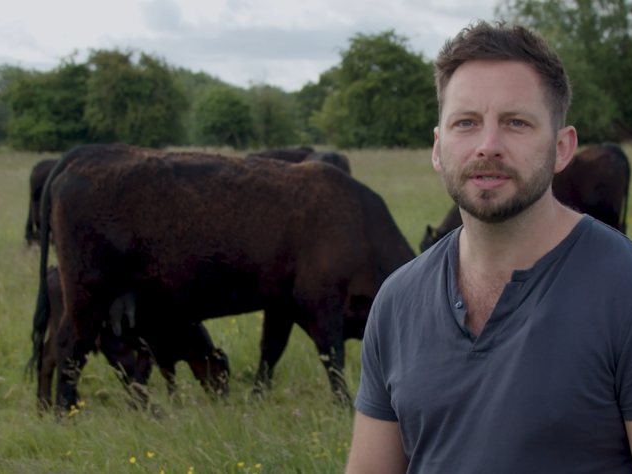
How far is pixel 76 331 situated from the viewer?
273 inches

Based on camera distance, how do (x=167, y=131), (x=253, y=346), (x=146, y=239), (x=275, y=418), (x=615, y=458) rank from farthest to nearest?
(x=167, y=131) > (x=253, y=346) > (x=146, y=239) > (x=275, y=418) > (x=615, y=458)

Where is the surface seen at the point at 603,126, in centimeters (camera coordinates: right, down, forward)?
(1849, -711, 5799)

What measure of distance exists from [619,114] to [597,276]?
63932mm

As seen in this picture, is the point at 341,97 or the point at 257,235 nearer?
the point at 257,235

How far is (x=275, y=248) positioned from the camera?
702 centimetres

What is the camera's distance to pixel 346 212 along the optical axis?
23.7 ft

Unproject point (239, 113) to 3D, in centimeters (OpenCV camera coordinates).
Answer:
(-614, -991, 7254)

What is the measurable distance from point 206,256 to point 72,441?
1.93m

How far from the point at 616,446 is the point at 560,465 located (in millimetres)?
138

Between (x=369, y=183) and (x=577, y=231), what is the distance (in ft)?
77.8

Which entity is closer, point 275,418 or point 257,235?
point 275,418

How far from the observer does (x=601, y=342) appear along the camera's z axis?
1.98 m

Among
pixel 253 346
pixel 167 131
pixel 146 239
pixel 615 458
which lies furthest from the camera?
pixel 167 131

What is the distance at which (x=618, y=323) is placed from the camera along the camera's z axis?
1.97 metres

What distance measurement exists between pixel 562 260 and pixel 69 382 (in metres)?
5.45

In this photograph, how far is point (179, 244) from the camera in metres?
6.87

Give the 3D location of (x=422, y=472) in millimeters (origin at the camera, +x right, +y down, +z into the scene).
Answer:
(269, 594, 2276)

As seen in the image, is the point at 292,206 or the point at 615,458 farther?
the point at 292,206

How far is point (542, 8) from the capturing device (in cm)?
6472

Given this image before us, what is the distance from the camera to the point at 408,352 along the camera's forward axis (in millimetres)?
2301

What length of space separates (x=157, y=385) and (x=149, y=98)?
5225cm

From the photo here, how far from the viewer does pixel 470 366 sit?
7.04 feet
